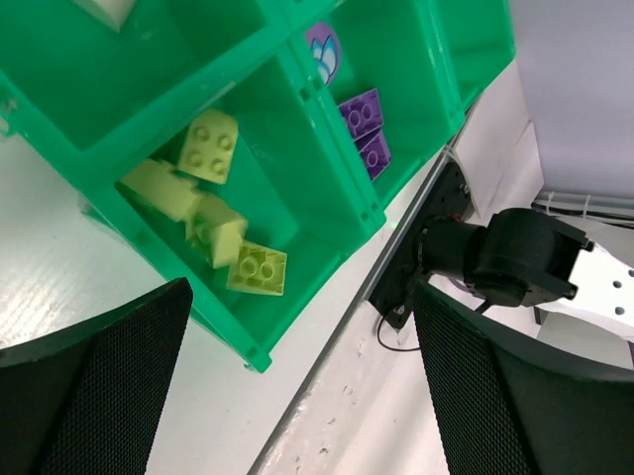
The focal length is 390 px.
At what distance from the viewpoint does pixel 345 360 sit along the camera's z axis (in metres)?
0.386

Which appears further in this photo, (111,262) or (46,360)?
(111,262)

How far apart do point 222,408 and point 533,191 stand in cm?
59.4

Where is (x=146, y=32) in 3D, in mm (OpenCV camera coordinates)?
(-94, -116, 213)

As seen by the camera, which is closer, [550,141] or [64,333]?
[64,333]

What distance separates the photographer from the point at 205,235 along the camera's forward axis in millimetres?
225

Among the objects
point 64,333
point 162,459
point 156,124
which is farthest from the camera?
point 162,459

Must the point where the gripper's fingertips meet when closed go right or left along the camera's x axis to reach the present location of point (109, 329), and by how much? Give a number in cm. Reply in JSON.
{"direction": "left", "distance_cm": 4.5}

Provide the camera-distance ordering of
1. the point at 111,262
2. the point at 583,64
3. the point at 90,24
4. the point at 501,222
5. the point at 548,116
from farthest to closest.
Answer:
the point at 548,116
the point at 583,64
the point at 501,222
the point at 111,262
the point at 90,24

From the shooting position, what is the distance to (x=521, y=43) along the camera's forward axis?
0.481 m

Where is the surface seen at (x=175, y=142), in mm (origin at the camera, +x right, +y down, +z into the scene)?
(-79, -55, 219)

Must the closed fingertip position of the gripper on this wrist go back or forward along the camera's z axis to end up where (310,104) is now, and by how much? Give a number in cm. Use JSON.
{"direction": "forward", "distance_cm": 5.7}

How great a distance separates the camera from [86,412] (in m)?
0.084

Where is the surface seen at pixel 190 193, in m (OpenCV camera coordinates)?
(-0.072, -0.027, 0.222)

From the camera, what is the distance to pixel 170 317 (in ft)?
0.426

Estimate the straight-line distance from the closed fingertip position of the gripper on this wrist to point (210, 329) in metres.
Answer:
0.073

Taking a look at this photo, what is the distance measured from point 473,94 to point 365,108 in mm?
139

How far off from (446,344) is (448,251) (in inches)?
11.62

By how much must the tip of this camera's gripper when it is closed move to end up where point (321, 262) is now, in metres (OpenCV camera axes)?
(0.010, -0.001, 0.143)

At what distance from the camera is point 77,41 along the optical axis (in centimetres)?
19.6

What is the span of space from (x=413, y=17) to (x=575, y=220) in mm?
541

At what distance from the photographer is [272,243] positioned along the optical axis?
30.0cm

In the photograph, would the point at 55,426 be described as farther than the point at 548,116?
No

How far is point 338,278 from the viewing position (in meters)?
0.362

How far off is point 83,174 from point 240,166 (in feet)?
0.450

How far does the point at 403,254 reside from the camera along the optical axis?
40.9cm

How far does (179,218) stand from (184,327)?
0.091 metres
